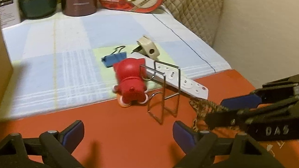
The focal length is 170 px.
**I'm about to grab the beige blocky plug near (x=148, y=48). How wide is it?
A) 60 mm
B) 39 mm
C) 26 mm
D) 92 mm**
C)

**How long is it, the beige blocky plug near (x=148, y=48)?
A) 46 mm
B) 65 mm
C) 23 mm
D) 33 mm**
A)

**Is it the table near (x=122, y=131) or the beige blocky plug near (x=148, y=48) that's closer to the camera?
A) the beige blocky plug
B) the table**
B)

